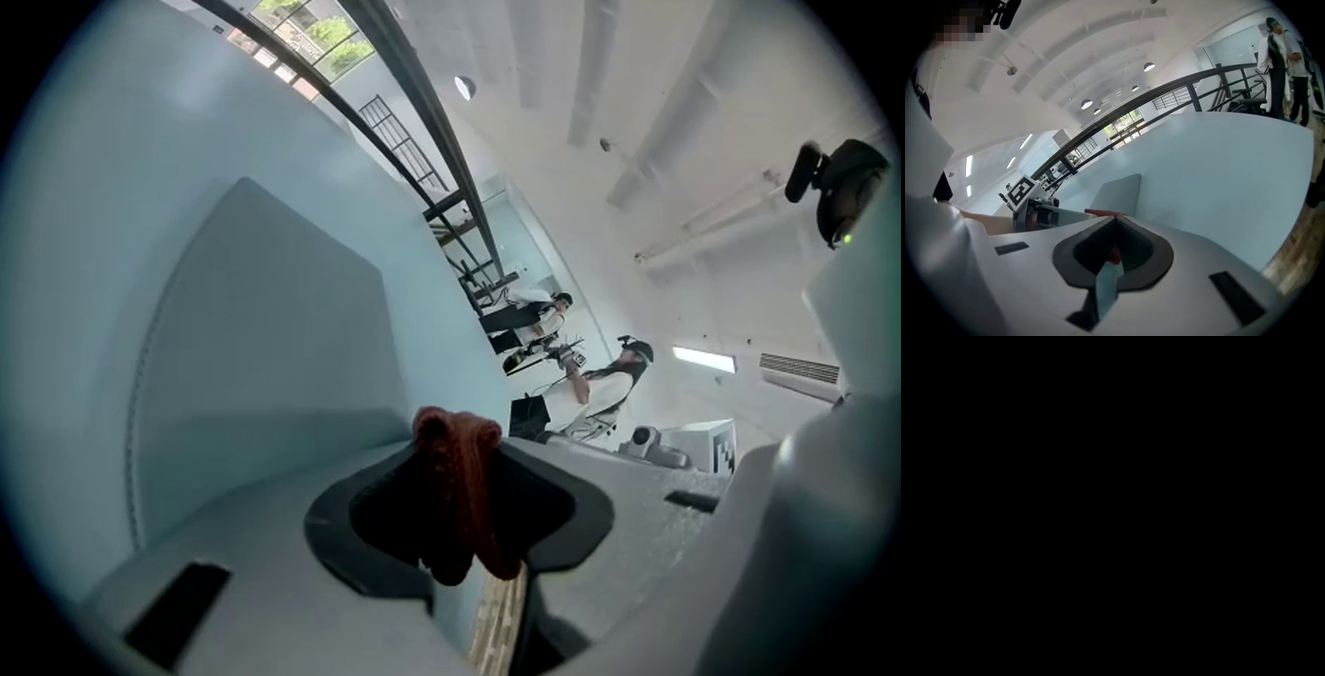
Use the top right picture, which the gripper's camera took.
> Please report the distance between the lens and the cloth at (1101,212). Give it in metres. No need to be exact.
Around 0.15 metres.
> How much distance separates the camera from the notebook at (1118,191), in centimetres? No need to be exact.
Close to 28 centimetres.
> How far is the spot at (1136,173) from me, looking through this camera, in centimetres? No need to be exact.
Maybe 32 centimetres.
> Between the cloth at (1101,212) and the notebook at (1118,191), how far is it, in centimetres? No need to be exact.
Estimated: 13 centimetres.
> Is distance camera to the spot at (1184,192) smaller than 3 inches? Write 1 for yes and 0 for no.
0
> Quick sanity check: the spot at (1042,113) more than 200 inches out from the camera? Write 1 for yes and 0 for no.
0
